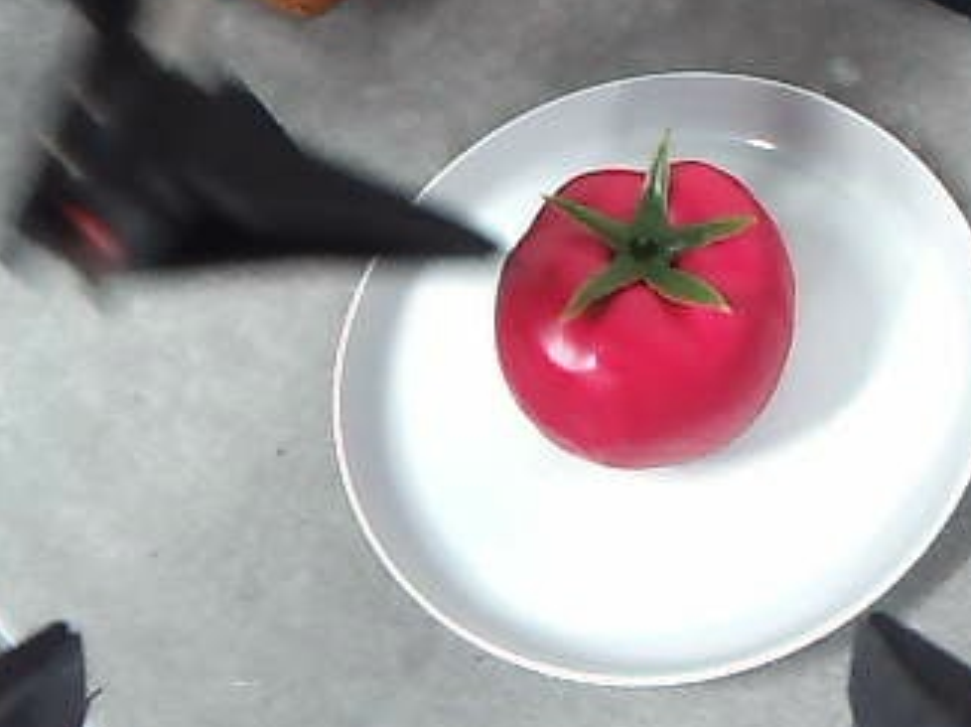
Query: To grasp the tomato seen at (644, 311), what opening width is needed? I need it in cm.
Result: I'd say 8 cm.
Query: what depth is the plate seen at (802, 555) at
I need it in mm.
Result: Roughly 349 mm.
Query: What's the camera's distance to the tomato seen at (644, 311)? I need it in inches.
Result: Depth: 13 in.
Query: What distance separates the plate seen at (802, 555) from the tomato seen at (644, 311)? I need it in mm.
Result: Around 80 mm.
